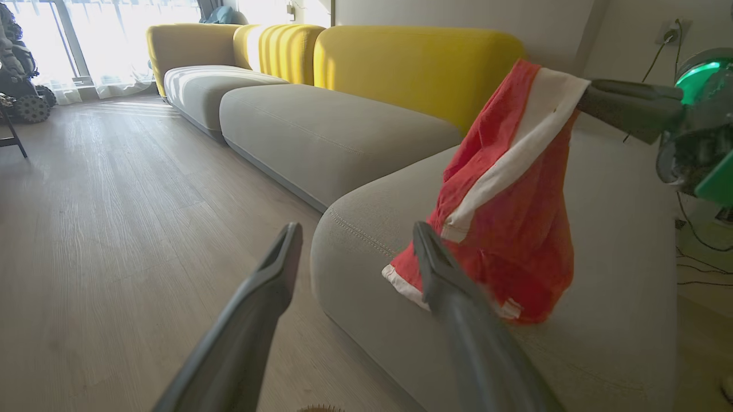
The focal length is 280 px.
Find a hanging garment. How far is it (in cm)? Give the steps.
Location: (515, 229)
Endpoints: (442, 185), (563, 195)
Apparent size = sqrt((563 - 442)**2 + (195 - 185)**2) = 121 px
Physical size ~ 10.3 cm
Distance from the camera = focal length * physical size / apparent size = 280 * 10.3 / 121 = 23.8 cm
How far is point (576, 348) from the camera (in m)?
0.318
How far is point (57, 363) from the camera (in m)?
0.575
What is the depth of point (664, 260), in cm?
44.2
